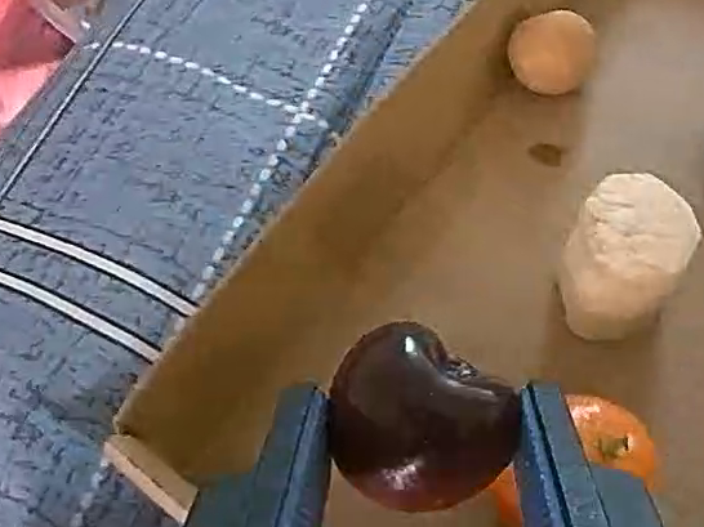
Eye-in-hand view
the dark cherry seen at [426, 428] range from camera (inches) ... 4.3
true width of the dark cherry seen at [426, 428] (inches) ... 1.1
